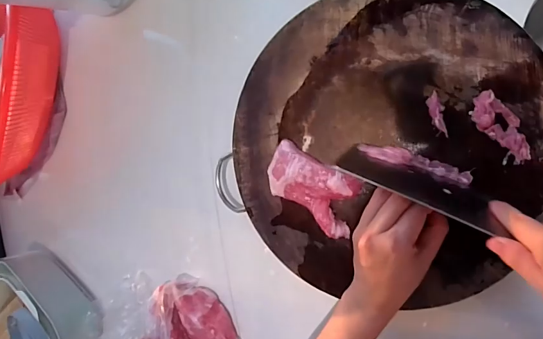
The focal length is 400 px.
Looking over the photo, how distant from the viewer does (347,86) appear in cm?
37.3

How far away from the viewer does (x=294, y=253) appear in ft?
1.360

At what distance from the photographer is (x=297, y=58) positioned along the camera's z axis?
1.297 ft

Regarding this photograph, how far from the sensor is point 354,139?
1.232 ft

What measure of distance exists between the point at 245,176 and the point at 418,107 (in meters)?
0.193

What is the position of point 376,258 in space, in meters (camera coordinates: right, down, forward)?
(0.086, 0.073, 0.312)

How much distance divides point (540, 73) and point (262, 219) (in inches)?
12.49

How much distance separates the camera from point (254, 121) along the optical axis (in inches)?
16.60

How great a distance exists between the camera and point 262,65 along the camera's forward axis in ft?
1.356

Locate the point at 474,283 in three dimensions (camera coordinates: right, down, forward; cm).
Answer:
(19.4, 10.9, 33.4)

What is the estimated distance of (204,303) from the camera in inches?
19.29

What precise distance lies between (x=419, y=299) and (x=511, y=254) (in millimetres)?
147

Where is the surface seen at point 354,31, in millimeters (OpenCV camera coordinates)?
(73, -137, 368)

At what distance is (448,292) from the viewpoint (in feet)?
1.149

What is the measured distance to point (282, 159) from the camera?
39.0 cm
